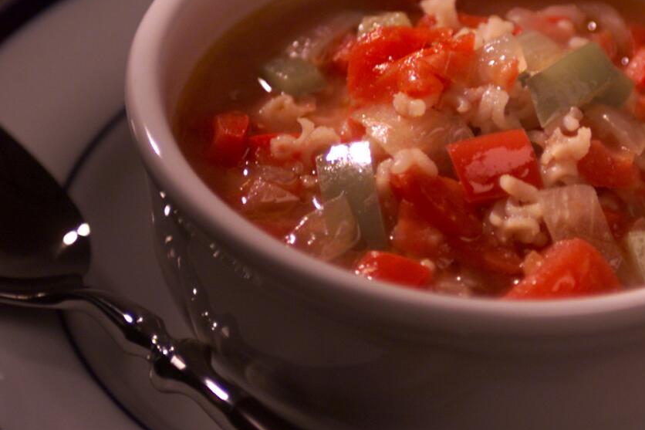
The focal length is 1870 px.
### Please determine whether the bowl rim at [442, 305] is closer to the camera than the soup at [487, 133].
Yes

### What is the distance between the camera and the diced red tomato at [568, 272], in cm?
30.2 cm

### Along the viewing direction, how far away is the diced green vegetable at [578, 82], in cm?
32.8 cm

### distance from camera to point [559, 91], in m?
0.328 m

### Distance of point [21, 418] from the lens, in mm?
290 mm

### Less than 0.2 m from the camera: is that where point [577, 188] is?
No

